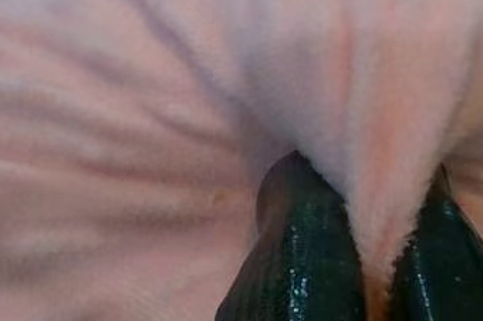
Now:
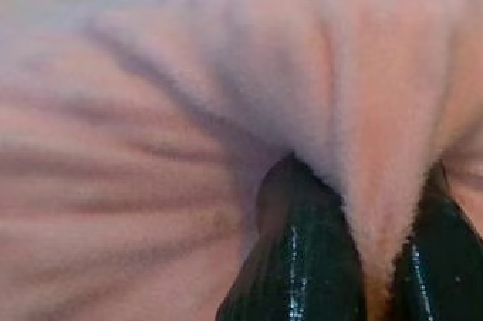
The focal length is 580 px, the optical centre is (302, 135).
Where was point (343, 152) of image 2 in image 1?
moved
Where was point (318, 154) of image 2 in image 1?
moved
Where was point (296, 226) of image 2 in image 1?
on the gripper
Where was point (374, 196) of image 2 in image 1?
moved
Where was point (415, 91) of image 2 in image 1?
moved
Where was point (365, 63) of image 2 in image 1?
moved
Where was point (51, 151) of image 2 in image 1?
moved
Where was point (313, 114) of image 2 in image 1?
moved
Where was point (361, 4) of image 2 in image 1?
moved
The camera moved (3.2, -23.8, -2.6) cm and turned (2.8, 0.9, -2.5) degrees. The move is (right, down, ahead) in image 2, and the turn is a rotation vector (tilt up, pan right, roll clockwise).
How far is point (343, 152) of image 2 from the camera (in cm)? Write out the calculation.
Same point in image 1: it moved, so can't triangulate
Depth by eye ≈ 7.4 cm
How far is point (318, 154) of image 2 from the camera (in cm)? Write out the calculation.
Same point in image 1: it moved, so can't triangulate
Depth by eye ≈ 7.9 cm
